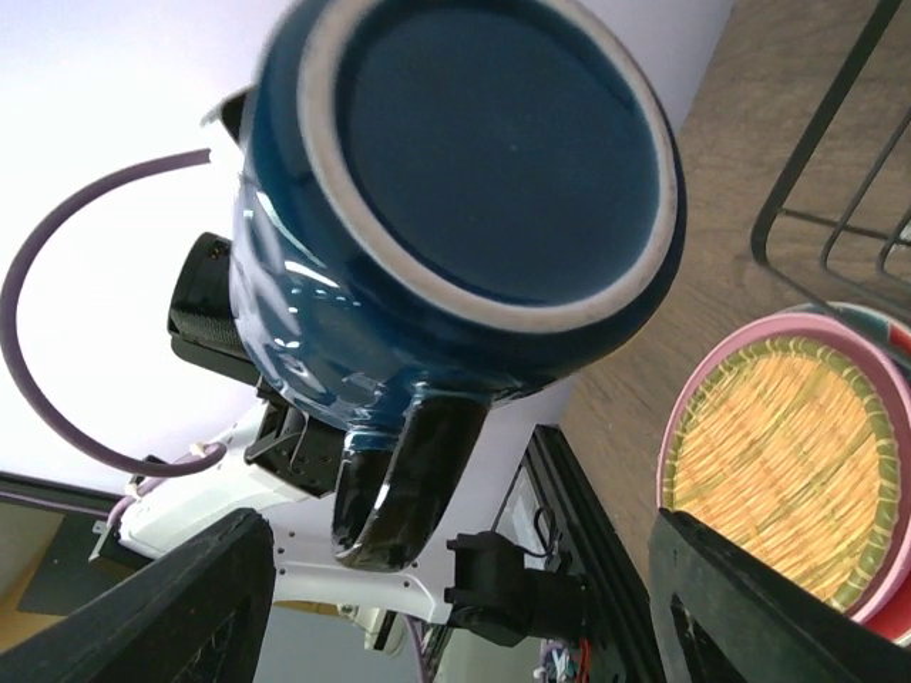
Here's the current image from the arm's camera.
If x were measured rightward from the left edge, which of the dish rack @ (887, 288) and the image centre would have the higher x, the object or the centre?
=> The object.
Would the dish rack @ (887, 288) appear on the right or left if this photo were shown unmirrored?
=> Right.
